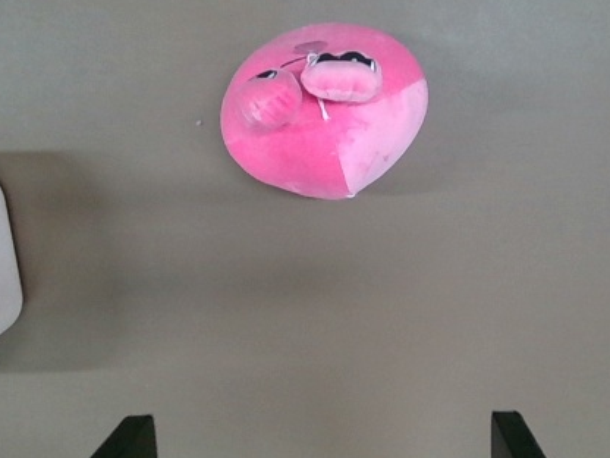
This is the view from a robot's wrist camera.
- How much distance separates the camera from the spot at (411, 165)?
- 58.2 cm
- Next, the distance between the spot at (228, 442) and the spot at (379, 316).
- 24.3 cm
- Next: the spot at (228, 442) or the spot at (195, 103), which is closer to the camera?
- the spot at (195, 103)
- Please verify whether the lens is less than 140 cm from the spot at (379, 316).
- yep
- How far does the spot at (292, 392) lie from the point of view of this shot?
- 66.4 cm
